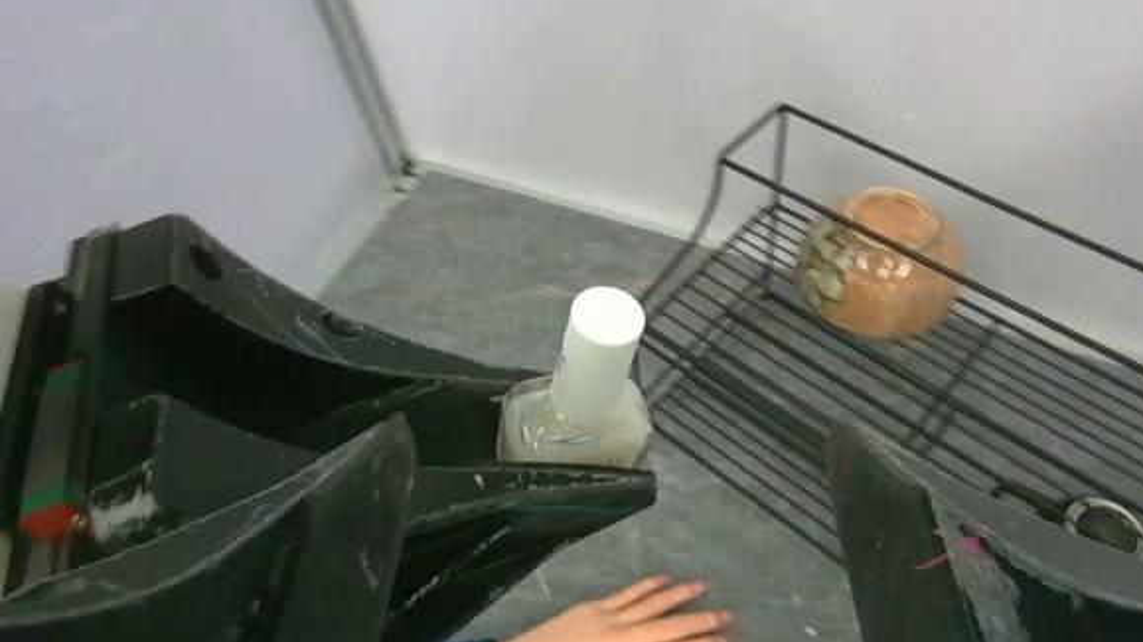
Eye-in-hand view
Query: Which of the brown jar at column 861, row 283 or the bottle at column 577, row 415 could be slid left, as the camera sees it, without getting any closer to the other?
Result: The bottle
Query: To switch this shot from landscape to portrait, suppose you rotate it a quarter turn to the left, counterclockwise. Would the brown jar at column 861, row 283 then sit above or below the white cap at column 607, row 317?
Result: Above
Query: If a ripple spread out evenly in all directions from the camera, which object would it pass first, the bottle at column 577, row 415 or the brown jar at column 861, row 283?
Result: The bottle
